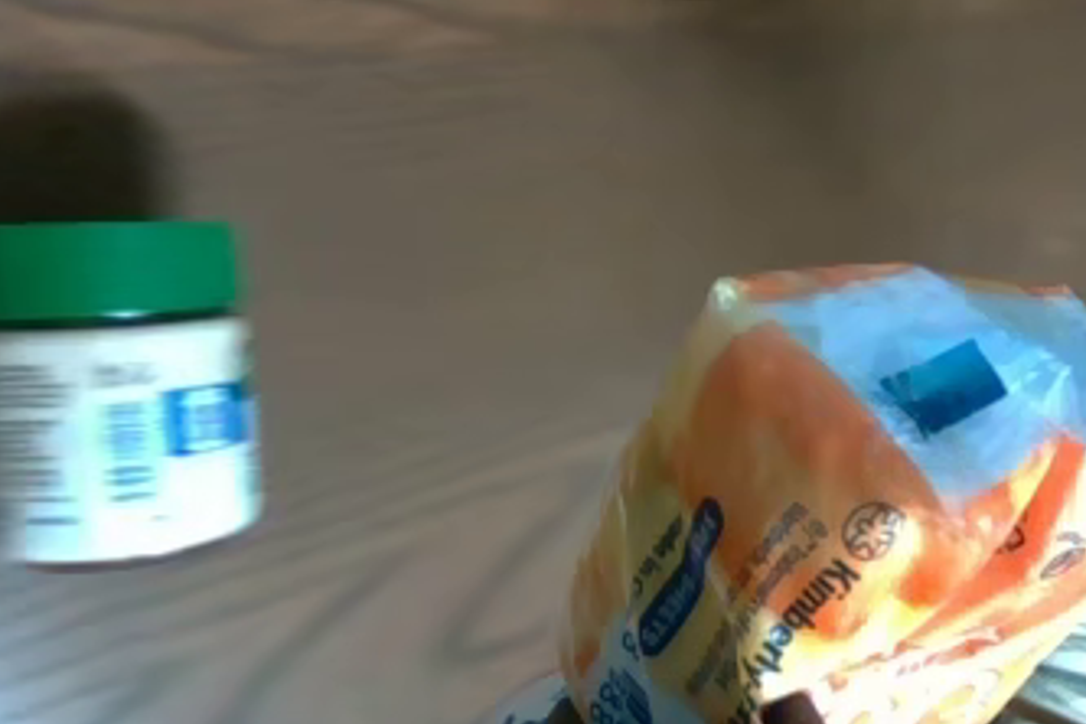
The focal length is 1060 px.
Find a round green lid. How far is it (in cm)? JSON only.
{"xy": [40, 269], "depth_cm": 24.4}
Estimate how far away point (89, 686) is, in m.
0.314
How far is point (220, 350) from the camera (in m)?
0.269
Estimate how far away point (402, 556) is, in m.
0.393
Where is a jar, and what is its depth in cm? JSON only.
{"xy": [99, 301], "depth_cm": 24.7}
